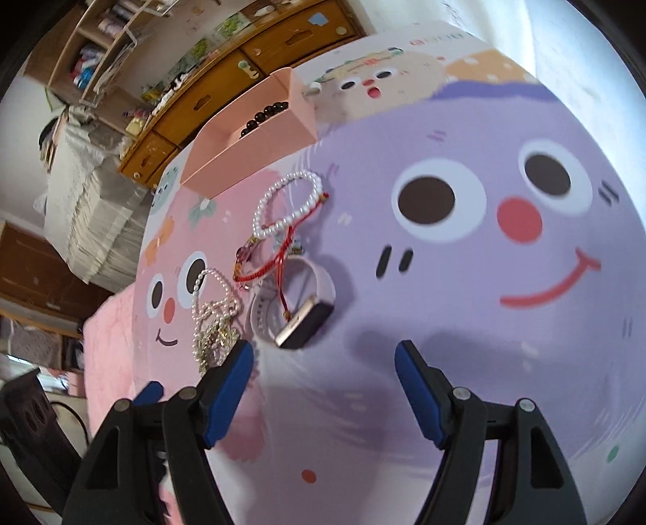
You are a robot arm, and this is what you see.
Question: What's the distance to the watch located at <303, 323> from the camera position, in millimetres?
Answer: 154 millimetres

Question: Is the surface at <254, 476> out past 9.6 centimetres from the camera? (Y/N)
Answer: Y

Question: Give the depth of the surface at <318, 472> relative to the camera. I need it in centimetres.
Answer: 13.7 centimetres

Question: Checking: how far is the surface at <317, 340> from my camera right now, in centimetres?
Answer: 16.6 centimetres

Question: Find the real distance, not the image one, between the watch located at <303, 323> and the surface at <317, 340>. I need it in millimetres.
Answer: 20 millimetres

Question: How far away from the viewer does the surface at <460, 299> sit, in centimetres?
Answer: 12.8 centimetres

